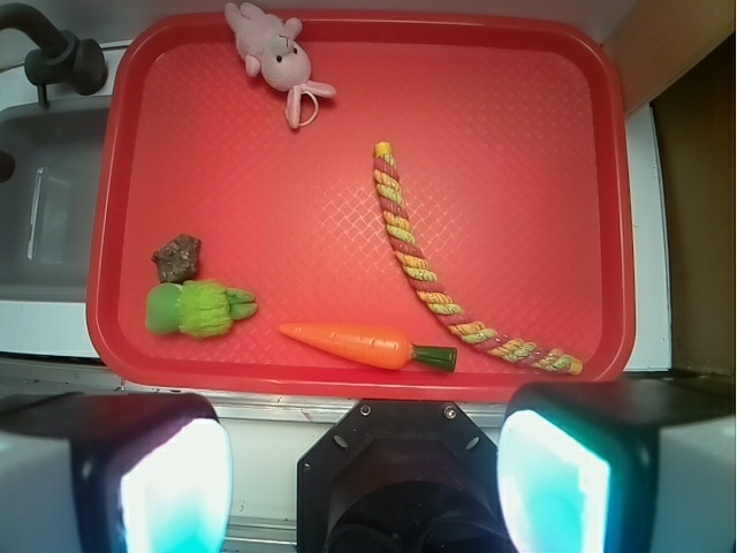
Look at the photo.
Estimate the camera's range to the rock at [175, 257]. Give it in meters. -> around 0.275 meters
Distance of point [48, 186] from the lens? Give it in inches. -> around 12.3 inches
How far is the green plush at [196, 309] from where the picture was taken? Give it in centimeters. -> around 26.3 centimeters
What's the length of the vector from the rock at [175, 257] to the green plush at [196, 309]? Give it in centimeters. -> around 4.4 centimeters
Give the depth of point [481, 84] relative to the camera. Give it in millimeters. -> around 304 millimeters
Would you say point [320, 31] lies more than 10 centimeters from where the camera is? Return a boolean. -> true
